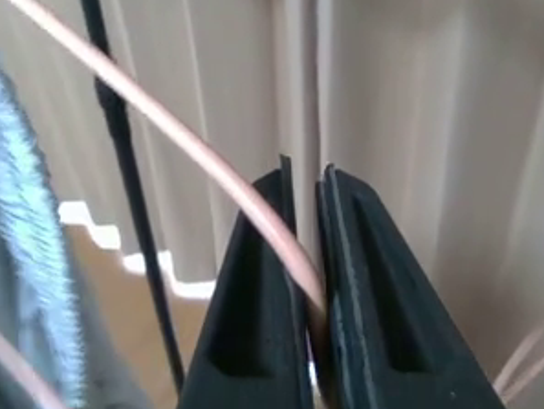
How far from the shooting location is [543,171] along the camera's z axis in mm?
699

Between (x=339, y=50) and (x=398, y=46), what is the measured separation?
0.221 feet

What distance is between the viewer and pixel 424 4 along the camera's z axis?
2.109 feet

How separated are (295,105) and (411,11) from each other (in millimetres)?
218

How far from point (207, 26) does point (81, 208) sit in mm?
719

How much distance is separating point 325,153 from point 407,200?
0.434 feet

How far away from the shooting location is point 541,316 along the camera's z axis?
856 mm

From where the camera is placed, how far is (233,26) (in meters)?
0.769

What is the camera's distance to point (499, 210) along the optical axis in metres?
0.747

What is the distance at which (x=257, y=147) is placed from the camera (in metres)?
0.902

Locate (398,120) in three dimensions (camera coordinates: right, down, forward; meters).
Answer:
(0.159, -0.105, 0.752)

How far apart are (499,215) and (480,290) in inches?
6.10

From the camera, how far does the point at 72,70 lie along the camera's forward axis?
1.047 metres

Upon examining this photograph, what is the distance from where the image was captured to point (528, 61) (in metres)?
0.609

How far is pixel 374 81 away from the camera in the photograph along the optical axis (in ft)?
2.364

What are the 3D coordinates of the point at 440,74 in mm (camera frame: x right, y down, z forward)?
(192, -147, 680)

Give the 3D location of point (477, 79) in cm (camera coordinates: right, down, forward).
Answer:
(22.4, -13.5, 65.2)
